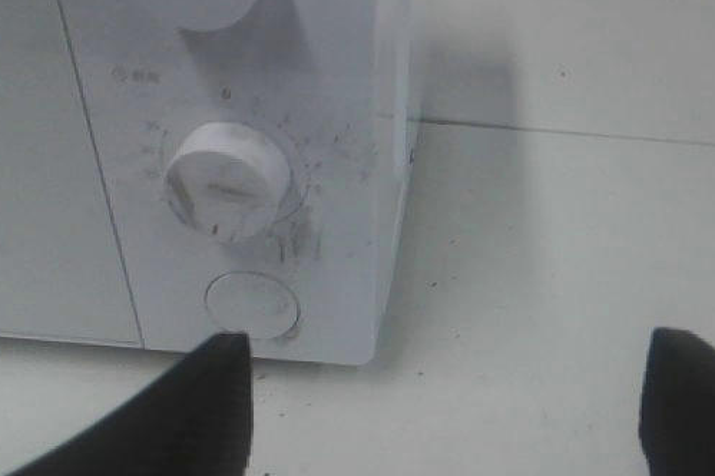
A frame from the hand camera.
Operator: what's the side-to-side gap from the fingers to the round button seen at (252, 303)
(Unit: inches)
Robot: 2.8 inches left
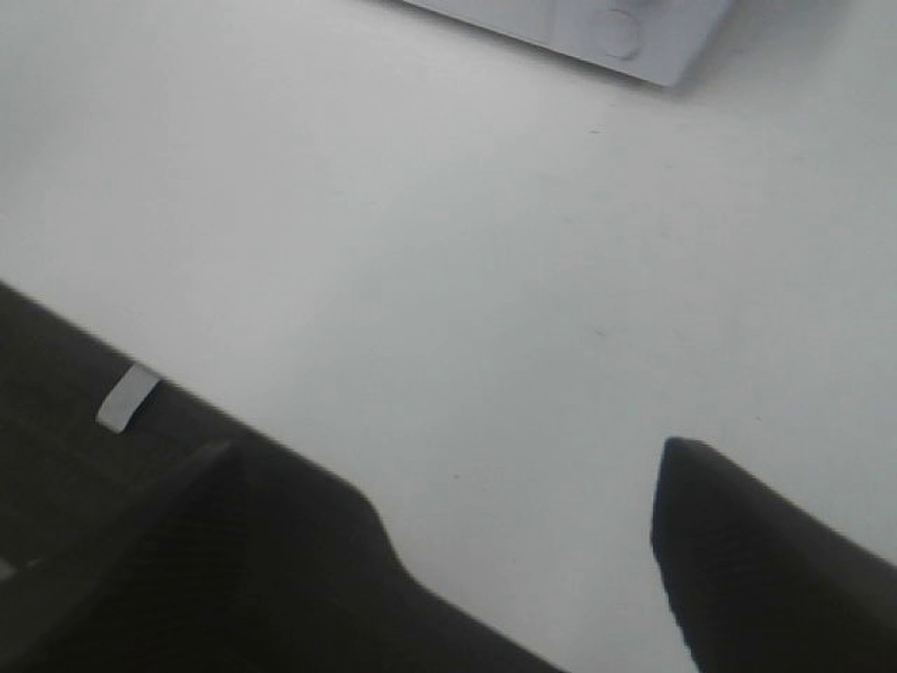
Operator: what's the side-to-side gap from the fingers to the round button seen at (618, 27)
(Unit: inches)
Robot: 4.7 inches right
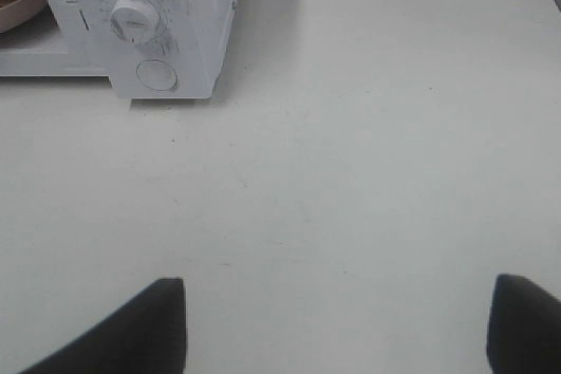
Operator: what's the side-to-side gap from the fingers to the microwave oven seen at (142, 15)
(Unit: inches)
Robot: 6.0 inches left
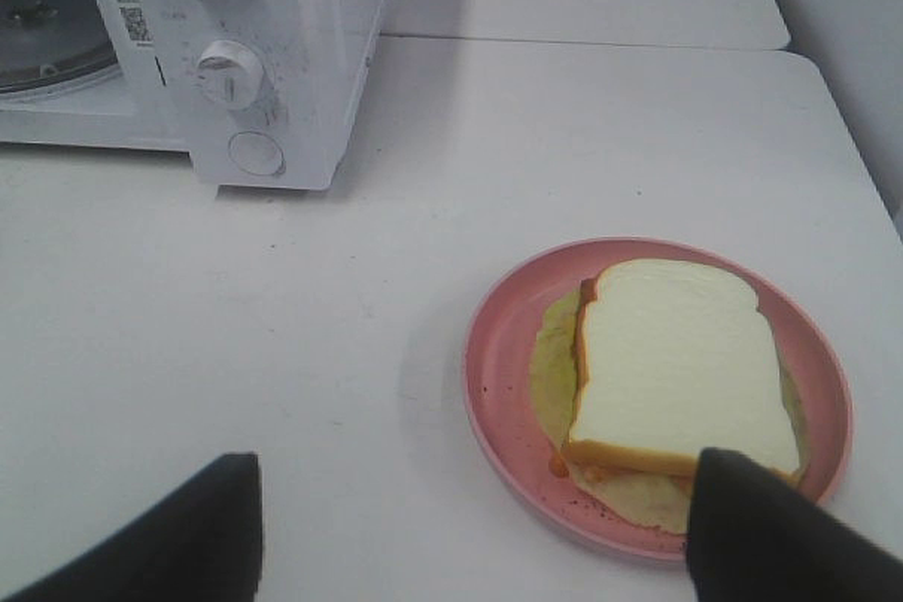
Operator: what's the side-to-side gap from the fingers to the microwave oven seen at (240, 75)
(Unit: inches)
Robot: 5.2 inches left
